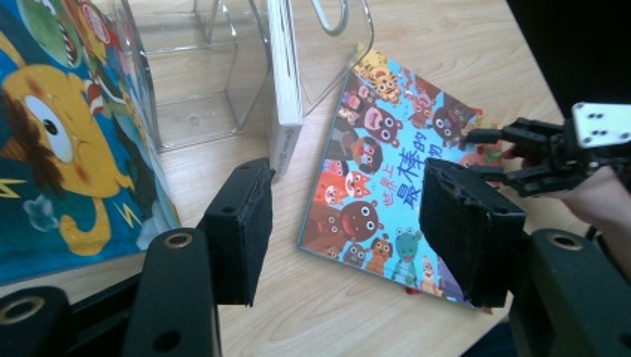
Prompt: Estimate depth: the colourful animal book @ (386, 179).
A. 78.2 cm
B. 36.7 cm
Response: B

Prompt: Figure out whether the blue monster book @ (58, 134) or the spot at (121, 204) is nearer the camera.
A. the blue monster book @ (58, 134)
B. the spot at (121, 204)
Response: A

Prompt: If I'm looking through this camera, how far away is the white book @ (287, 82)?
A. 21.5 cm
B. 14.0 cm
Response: A

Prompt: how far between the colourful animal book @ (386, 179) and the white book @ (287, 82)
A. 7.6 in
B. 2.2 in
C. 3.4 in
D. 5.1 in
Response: A

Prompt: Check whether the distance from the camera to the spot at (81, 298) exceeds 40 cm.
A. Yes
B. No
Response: B

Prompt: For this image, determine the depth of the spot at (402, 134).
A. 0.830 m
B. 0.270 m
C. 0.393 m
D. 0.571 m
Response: C

